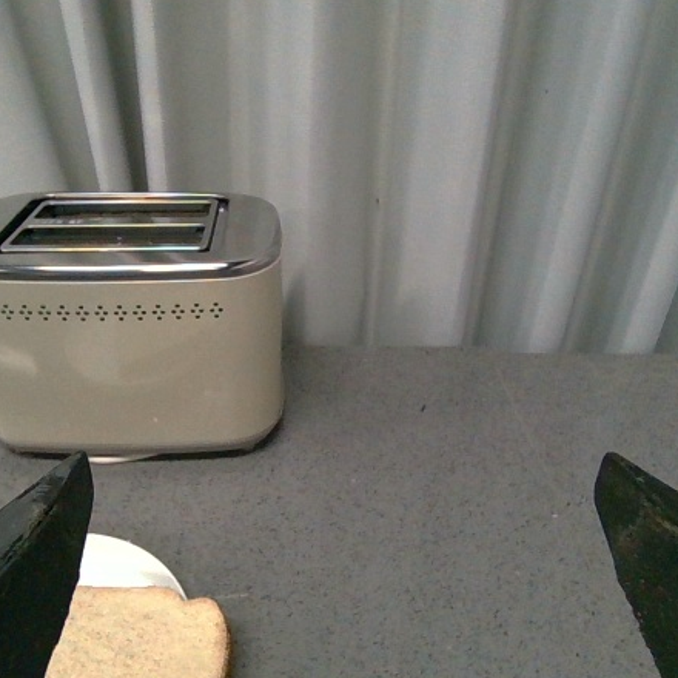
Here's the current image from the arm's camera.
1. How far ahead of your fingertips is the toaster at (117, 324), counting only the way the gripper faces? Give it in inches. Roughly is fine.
Roughly 12 inches
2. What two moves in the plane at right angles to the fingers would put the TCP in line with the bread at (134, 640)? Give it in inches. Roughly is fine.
Left 4 inches; down 10 inches
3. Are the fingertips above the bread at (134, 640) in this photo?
Yes
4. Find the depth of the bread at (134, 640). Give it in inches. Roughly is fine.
Roughly 14 inches
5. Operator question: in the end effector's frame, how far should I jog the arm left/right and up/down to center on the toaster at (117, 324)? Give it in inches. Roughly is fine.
Left 5 inches; down 6 inches
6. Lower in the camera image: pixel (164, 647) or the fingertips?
Pixel (164, 647)
